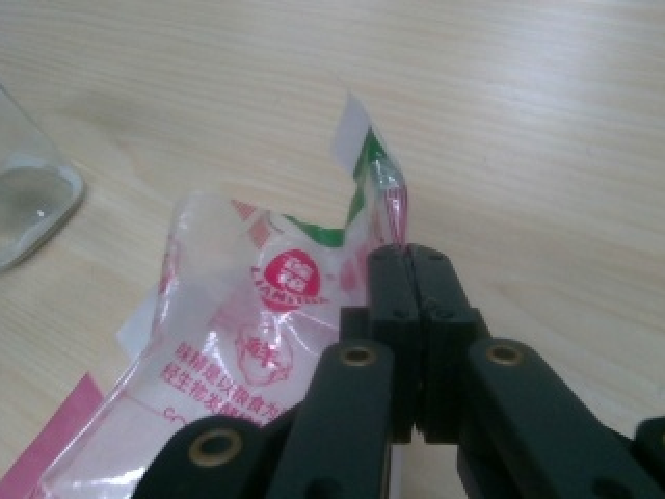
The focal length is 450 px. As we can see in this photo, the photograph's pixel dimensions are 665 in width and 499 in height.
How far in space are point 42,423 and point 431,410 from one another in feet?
0.560

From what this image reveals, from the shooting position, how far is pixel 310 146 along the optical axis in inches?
9.70

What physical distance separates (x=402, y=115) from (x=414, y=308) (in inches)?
7.43

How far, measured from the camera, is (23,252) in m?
0.231

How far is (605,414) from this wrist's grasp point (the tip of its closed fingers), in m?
0.097

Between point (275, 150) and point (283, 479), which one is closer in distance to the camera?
point (283, 479)

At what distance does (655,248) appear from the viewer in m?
0.177

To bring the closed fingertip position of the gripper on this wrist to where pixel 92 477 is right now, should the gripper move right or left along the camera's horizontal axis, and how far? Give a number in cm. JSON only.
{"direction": "left", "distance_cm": 9.8}

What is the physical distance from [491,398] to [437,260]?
47mm

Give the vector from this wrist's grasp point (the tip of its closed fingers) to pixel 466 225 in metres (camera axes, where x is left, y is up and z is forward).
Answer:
(-0.044, 0.017, 0.088)

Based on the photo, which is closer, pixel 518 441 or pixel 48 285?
pixel 518 441

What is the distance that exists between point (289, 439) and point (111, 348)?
16.7cm

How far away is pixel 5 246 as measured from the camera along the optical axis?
226 mm

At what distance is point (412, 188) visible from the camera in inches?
8.55

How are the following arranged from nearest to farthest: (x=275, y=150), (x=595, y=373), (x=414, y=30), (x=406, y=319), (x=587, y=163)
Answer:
1. (x=406, y=319)
2. (x=595, y=373)
3. (x=587, y=163)
4. (x=275, y=150)
5. (x=414, y=30)

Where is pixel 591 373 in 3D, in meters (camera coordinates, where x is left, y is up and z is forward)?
(-0.092, -0.044, 0.154)

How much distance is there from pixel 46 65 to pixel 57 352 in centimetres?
25.3

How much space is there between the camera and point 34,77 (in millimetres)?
340

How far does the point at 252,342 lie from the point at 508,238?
0.115 metres

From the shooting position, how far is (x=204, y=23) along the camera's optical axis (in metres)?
0.346

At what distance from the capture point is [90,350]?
0.196 m

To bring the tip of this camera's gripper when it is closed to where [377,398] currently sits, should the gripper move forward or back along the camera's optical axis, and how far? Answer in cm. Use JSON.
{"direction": "back", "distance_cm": 5.1}

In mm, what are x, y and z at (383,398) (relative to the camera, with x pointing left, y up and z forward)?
(-7, -20, 61)

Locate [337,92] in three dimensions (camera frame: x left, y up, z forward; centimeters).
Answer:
(-0.4, 9.4, 27.1)

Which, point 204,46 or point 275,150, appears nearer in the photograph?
point 275,150

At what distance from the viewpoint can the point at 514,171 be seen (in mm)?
213

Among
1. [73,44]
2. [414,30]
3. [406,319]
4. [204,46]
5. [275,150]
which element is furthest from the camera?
[73,44]
